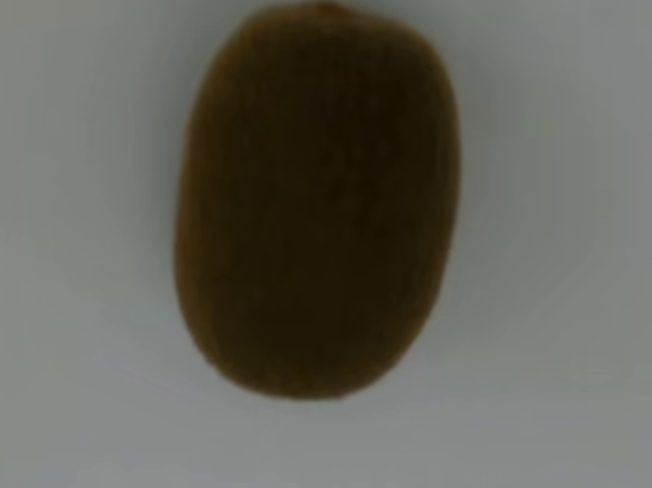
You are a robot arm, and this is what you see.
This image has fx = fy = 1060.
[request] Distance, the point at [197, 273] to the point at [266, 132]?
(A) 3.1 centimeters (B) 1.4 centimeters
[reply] (A) 3.1 centimeters
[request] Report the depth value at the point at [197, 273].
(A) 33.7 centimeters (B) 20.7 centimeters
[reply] (B) 20.7 centimeters
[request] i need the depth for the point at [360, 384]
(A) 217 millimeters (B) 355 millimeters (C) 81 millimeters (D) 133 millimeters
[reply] (A) 217 millimeters
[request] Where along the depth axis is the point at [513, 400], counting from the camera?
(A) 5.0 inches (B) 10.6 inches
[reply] (B) 10.6 inches
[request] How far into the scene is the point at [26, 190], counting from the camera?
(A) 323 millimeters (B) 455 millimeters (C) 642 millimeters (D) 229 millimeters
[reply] (D) 229 millimeters
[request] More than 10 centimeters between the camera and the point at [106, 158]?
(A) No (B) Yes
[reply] (B) Yes
